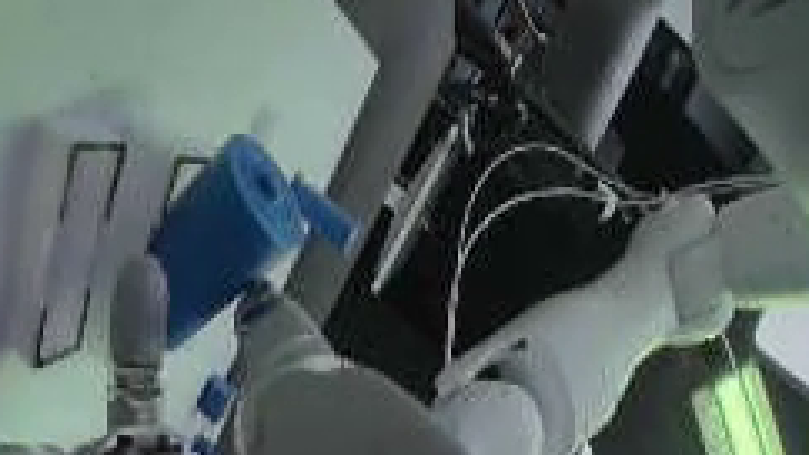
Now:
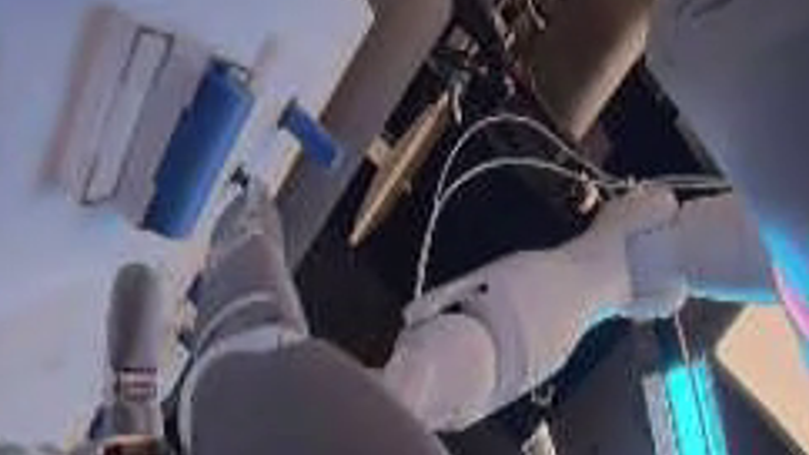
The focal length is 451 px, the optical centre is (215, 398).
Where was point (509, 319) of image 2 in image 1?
[551, 376]
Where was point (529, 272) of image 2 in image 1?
[568, 318]
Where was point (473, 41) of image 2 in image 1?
[477, 69]
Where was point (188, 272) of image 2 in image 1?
[191, 391]
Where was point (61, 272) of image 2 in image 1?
[35, 428]
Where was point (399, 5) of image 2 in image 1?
[400, 47]
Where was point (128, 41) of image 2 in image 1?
[63, 166]
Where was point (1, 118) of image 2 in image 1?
out of view
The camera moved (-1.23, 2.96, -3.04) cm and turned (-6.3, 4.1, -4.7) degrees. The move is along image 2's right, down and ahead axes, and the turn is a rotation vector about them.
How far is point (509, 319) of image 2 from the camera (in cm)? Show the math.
Match in image 1: (551, 376)
Lens distortion: too large to triangulate
Estimated depth ≈ 36.8 cm
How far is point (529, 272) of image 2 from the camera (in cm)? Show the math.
Match in image 1: (568, 318)
Lens distortion: too large to triangulate
Estimated depth ≈ 37.9 cm
